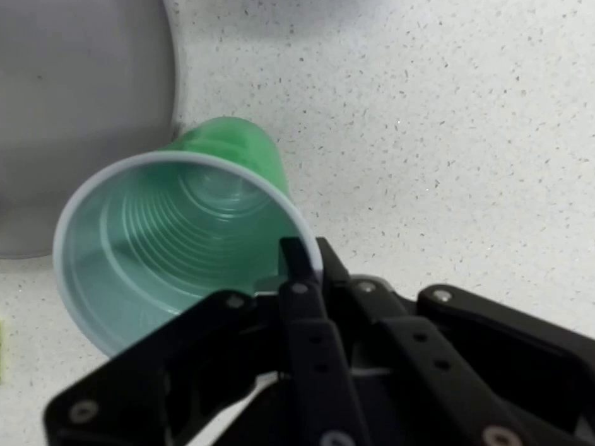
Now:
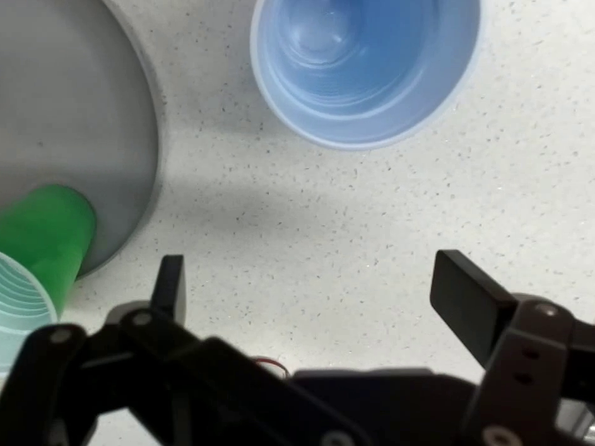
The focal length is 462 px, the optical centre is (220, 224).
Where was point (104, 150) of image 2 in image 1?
[113, 78]
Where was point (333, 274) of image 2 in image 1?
[387, 204]
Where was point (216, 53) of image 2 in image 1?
out of view
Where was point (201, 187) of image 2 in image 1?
[227, 112]
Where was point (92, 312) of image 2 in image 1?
hidden
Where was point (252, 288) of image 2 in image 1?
hidden
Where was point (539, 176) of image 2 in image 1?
out of view
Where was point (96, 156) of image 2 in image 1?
[104, 87]
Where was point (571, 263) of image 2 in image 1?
out of view
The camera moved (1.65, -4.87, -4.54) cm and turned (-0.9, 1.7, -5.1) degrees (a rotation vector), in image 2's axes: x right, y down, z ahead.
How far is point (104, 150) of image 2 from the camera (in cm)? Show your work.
In image 1: (113, 78)
Lens distortion: small
Without the rotation = (113, 78) rotated by (0.9, -1.7, 5.1) degrees = (112, 59)
Parallax in y = 59 - 150 = -91 px
Pixels from centre = 59 - 224 = -165 px
Depth = (focal length * move down - pixels from centre * move ahead) / parallax = (462 * (-4.87) - (-165) * (-4.54)) / (-91) = (-2249.94 - 749.1) / (-91) = -2999.04 / (-91) = 33.0 cm
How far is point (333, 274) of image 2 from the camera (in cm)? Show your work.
In image 1: (387, 204)
Lens distortion: small
Without the rotation = (387, 204) rotated by (0.9, -1.7, 5.1) degrees = (373, 211)
Parallax in y = 211 - 274 = -63 px
Pixels from centre = 211 - 224 = -13 px
Depth = (focal length * move down - pixels from centre * move ahead) / parallax = (462 * (-4.87) - (-13) * (-4.54)) / (-63) = (-2249.94 - 59.02) / (-63) = -2308.96 / (-63) = 36.7 cm
